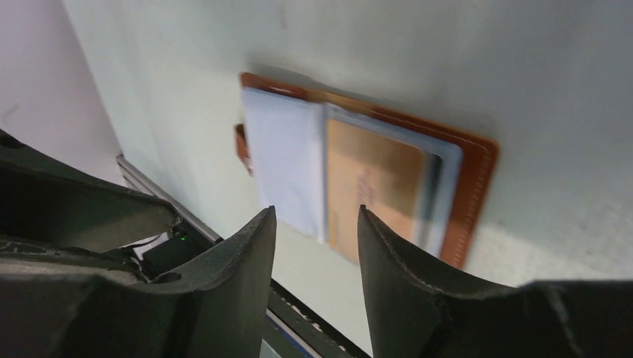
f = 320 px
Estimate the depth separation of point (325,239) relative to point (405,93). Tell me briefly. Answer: Point (325,239) is farther from the camera than point (405,93) by 7.2 centimetres.
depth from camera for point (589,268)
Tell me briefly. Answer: The distance from the camera to point (589,268) is 11.5 centimetres.
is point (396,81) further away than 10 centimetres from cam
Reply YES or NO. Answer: YES
